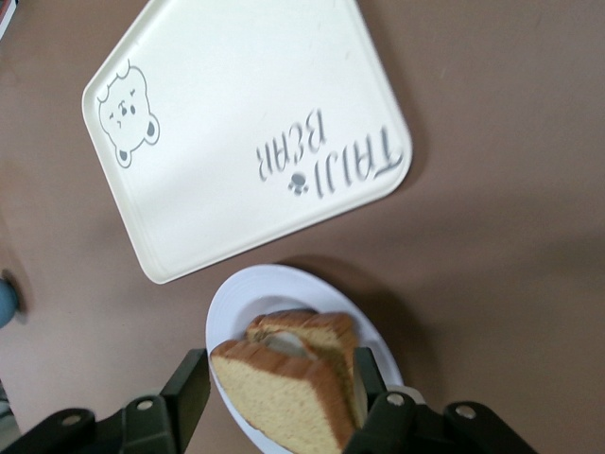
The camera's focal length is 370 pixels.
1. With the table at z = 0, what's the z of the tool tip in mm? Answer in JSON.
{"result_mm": 155}
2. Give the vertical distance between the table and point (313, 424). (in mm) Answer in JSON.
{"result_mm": 79}
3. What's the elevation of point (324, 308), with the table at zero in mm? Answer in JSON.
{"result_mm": 32}
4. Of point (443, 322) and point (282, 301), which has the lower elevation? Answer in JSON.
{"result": "point (443, 322)"}
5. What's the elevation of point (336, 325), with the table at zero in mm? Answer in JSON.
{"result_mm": 49}
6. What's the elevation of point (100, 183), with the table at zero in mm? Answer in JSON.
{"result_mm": 0}
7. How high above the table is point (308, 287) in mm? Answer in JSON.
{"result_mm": 33}
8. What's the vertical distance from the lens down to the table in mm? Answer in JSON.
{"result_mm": 267}
